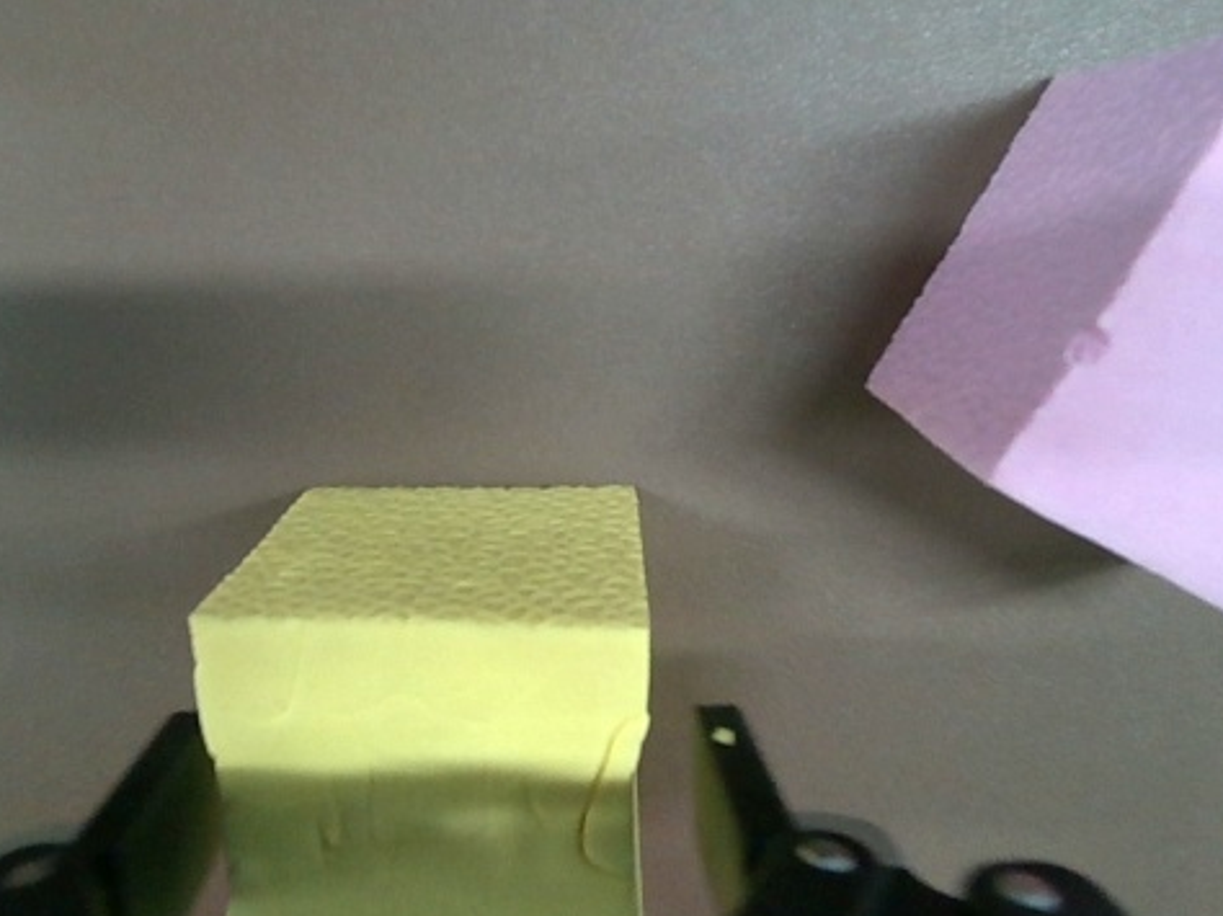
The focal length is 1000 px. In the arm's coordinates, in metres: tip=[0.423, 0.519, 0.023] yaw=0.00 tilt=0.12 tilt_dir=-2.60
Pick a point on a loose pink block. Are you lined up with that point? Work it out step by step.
Loose pink block: pixel (1164, 396)
Where the gripper would land: (458, 737)
Gap right in the image ≈ 0.088 m
Gap up in the image ≈ 0.065 m
Image right, in the arm's axes = (cos(yaw), sin(yaw)) = (cos(0.00), sin(0.00)) = (1.000, 0.000)
Image up, in the arm's axes = (-sin(yaw), cos(yaw)) = (0.000, 1.000)
Move = gap right * image right + gap up * image up = 0.088 * (1.000, 0.000) + 0.065 * (0.000, 1.000) = (0.088, 0.065) m
Target = tip + move = (0.423, 0.519) + (0.088, 0.065) = (0.511, 0.584) m
Length of the move = sqrt(0.088^2 + 0.065^2) = 0.109 m
Lined up (within 0.02 m)? 0.109 >= 0.02, so no
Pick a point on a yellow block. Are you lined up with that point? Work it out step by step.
Yellow block: pixel (427, 705)
Where the gripper would land: (458, 737)
Gap right in the image ≈ 0.002 m
Gap up in the image ≈ 0.026 m
Image right, in the arm's axes = (cos(yaw), sin(yaw)) = (cos(0.00), sin(0.00)) = (1.000, 0.000)
Image up, in the arm's axes = (-sin(yaw), cos(yaw)) = (0.000, 1.000)
Move = gap right * image right + gap up * image up = 0.002 * (1.000, 0.000) + 0.026 * (0.000, 1.000) = (0.002, 0.026) m
Target = tip + move = (0.423, 0.519) + (0.002, 0.026) = (0.425, 0.545) m
Length of the move = sqrt(0.002^2 + 0.026^2) = 0.026 m
Lined up (within 0.02 m)? 0.026 >= 0.02, so no
